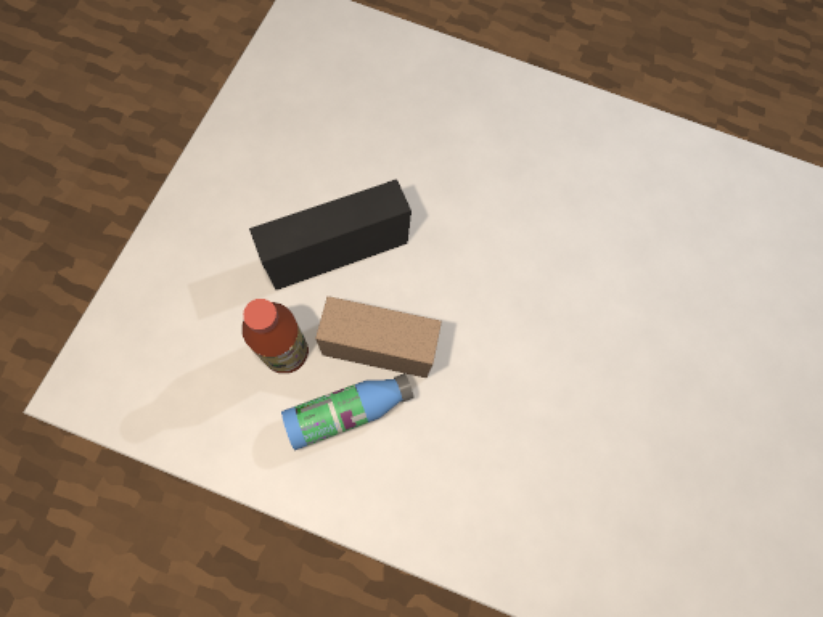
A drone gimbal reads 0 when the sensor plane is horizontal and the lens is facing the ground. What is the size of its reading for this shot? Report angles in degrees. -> 18
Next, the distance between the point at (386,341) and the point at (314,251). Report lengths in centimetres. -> 13.3
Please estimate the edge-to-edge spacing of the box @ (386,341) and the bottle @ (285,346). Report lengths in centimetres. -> 1.7
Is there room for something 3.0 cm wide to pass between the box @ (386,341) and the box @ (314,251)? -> yep
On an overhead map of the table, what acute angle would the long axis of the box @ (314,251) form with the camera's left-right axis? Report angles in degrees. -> 23
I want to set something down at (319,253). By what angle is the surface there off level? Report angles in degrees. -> 90
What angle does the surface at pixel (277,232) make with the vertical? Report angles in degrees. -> 90
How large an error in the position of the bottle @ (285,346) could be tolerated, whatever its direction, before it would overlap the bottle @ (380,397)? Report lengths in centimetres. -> 4.3
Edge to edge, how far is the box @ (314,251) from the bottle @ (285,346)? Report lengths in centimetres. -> 5.0
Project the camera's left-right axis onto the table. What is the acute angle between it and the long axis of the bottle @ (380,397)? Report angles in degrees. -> 21
